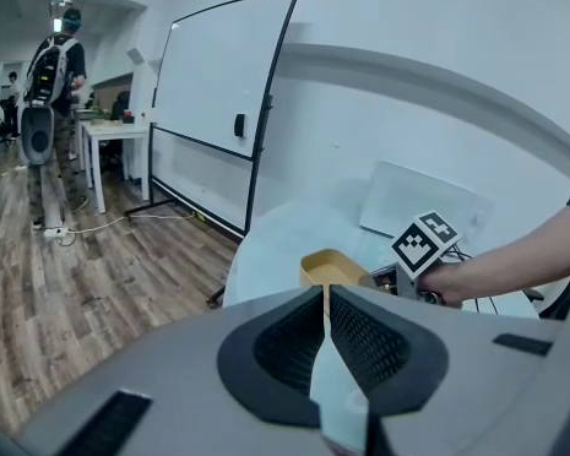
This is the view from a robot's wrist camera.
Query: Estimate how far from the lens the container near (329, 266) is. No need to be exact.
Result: 43 centimeters
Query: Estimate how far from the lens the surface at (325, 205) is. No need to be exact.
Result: 77 centimeters
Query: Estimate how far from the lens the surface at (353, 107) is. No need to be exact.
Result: 80 centimeters
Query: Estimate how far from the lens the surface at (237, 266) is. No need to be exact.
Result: 41 centimeters
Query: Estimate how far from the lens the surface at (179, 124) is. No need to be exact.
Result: 111 centimeters
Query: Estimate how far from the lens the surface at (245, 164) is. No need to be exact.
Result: 129 centimeters
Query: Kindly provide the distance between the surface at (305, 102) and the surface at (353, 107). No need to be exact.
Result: 29 centimeters
